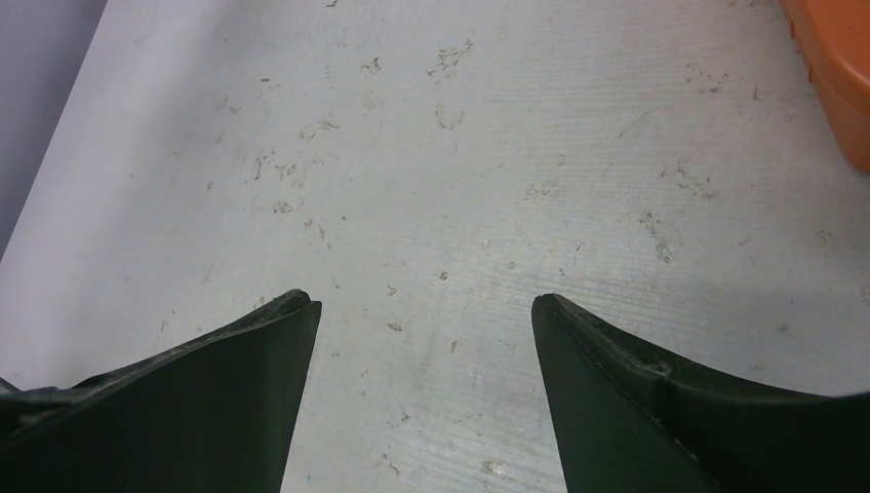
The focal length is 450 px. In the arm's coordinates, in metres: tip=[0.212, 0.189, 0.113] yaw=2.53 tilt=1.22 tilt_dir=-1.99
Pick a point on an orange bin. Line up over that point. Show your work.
Orange bin: at (829, 23)
Where the gripper would land: (518, 333)
Gap right in the picture ≈ 0.124 m
Gap up in the picture ≈ 0.070 m
Picture right, in the arm's axes = (cos(yaw), sin(yaw)) = (cos(2.53), sin(2.53)) = (-0.819, 0.574)
Picture up, in the arm's axes = (-sin(yaw), cos(yaw)) = (-0.574, -0.819)
Move = gap right × picture right + gap up × picture up = 0.124 × (-0.819, 0.574) + 0.070 × (-0.574, -0.819) = (-0.142, 0.014) m
Target = tip + move = (0.212, 0.189) + (-0.142, 0.014) = (0.070, 0.203) m
Distance to move = √((-0.142)² + 0.014²) = 0.143 m
Already lined up (within 0.02 m)? 0.143 ≥ 0.02, so no
